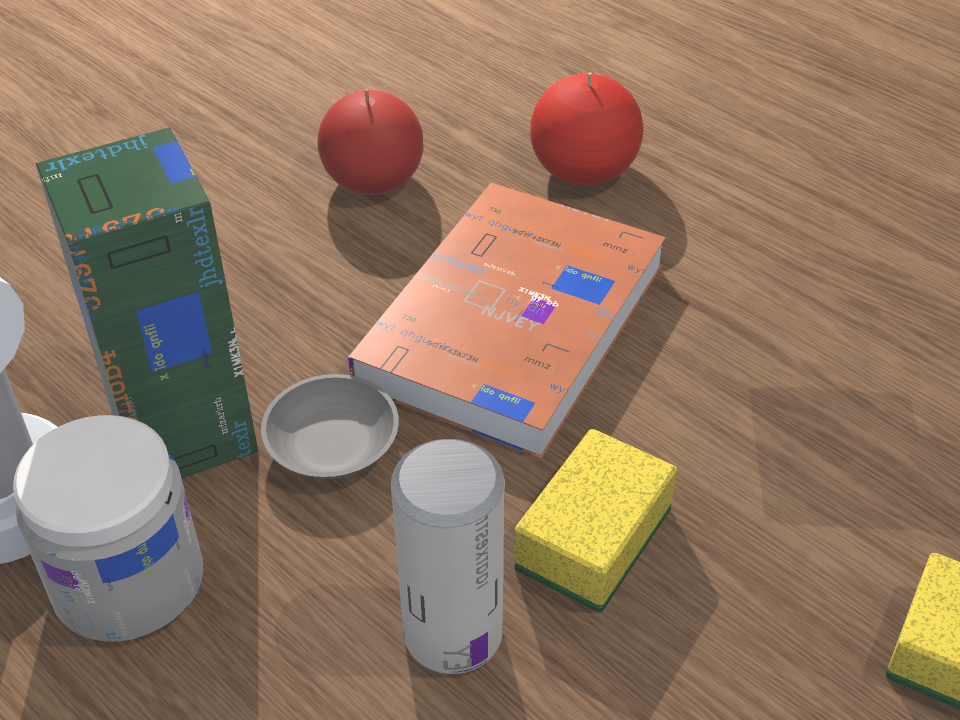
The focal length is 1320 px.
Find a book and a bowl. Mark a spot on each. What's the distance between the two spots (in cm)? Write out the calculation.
Book: at (510, 317), depth ~ 84.3 cm
Bowl: at (329, 426), depth ~ 80.9 cm
Gap across the image ~ 13.1 cm
Depth gap = 84.3 - 80.9 = 3.4 cm
Straight-line distance = sqrt(gap across the image**2 + depth gap**2) = sqrt(13.1**2 + 3.4**2) = 13.5 cm
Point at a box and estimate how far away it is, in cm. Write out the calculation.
Pixel: (153, 294)
Opposite edges: (86, 327), (225, 285)
Size in the image = sqrt((225 - 86)**2 + (327 - 285)**2) = 145 px
Physical size ~ 7.4 cm
Distance = focal length * physical size / size in the image = 1320 * 7.4 / 145 = 67.4 cm
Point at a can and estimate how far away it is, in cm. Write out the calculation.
Pixel: (450, 553)
Opposite edges: (397, 556), (503, 556)
Size in the image = 503 - 397 = 106 px
Physical size ~ 5.1 cm
Distance = focal length * physical size / size in the image = 1320 * 5.1 / 106 = 63.5 cm
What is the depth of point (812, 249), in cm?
92.9
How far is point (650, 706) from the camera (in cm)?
67.9
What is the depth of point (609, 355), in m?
0.856
